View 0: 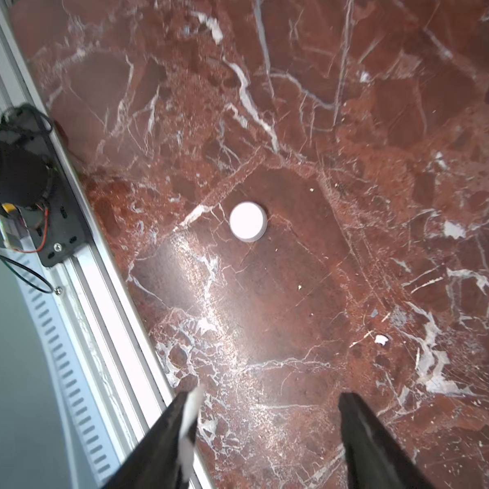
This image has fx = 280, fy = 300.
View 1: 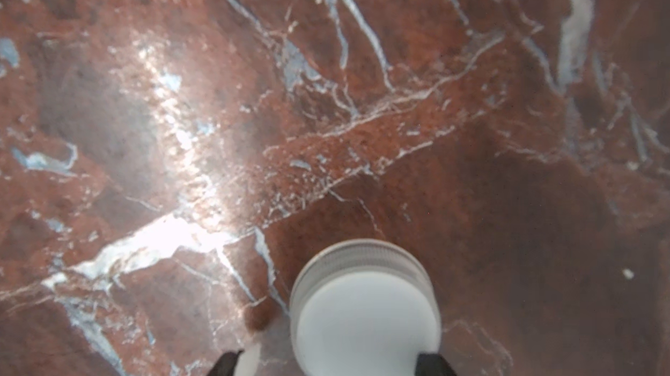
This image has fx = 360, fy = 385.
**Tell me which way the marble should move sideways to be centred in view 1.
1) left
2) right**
2)

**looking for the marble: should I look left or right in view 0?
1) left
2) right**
2)

